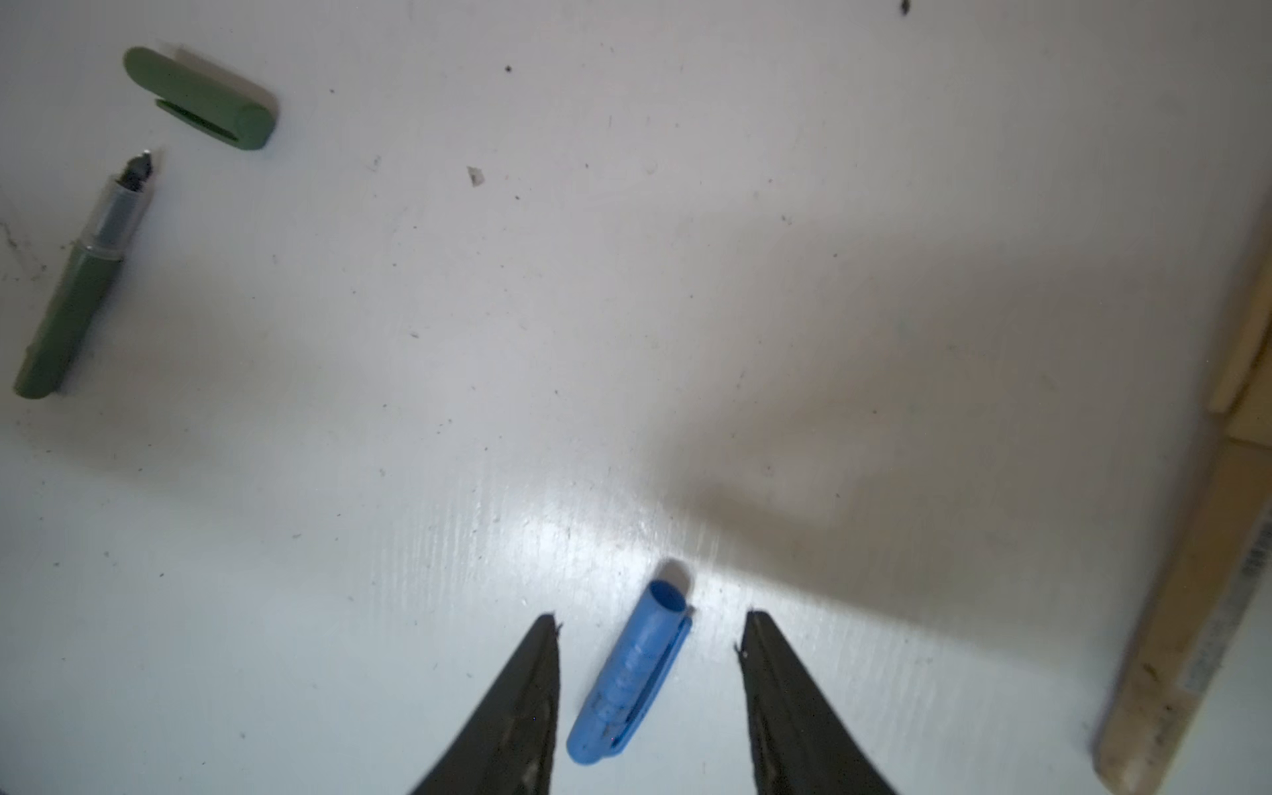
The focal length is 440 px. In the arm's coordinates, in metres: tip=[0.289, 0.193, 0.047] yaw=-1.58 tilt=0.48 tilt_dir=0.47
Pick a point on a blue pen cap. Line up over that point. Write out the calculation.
Blue pen cap: at (630, 670)
Going straight down, the gripper lands at: (677, 561)
Offset right in the picture ≈ -0.013 m
Offset up in the picture ≈ -0.029 m
Picture right, in the arm's axes = (cos(yaw), sin(yaw)) = (cos(-1.58), sin(-1.58)) = (-0.009, -1.000)
Picture up, in the arm's axes = (-sin(yaw), cos(yaw)) = (1.000, -0.009)
Move = offset right · picture right + offset up · picture up = -0.013 · (-0.009, -1.000) + (-0.029) · (1.000, -0.009) = (-0.029, 0.013) m
New position = tip + move = (0.289, 0.193) + (-0.029, 0.013) = (0.260, 0.206) m
Distance to move = √((-0.029)² + 0.013²) = 0.032 m
Already lined up (within 0.02 m)? 0.032 ≥ 0.02, so no
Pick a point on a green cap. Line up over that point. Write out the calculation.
Green cap: at (200, 95)
Going straight down, the gripper lands at: (677, 561)
Offset right in the picture ≈ -0.160 m
Offset up in the picture ≈ 0.140 m
Picture right, in the arm's axes = (cos(yaw), sin(yaw)) = (cos(-1.58), sin(-1.58)) = (-0.009, -1.000)
Picture up, in the arm's axes = (-sin(yaw), cos(yaw)) = (1.000, -0.009)
Move = offset right · picture right + offset up · picture up = -0.160 · (-0.009, -1.000) + 0.140 · (1.000, -0.009) = (0.141, 0.159) m
New position = tip + move = (0.289, 0.193) + (0.141, 0.159) = (0.430, 0.352) m
Distance to move = √(0.141² + 0.159²) = 0.213 m
Already lined up (within 0.02 m)? 0.213 ≥ 0.02, so no
